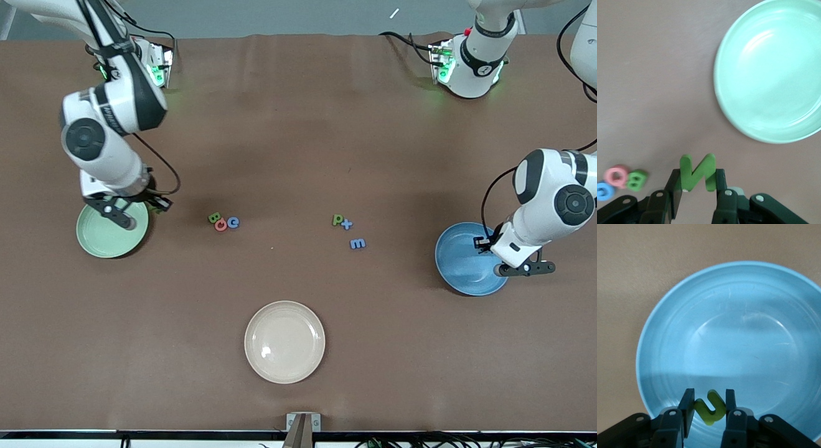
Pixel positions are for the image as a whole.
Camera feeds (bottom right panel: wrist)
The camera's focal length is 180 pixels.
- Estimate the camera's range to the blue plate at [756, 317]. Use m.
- The blue plate at [756, 317] sits about 0.174 m away.
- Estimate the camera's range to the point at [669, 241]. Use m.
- The point at [669, 241] sits about 0.172 m away.
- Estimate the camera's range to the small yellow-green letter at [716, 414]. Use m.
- The small yellow-green letter at [716, 414] sits about 0.148 m away.
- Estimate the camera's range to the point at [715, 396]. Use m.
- The point at [715, 396] sits about 0.153 m away.
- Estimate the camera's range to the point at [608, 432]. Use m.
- The point at [608, 432] sits about 0.101 m away.
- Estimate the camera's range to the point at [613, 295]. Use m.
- The point at [613, 295] sits about 0.187 m away.
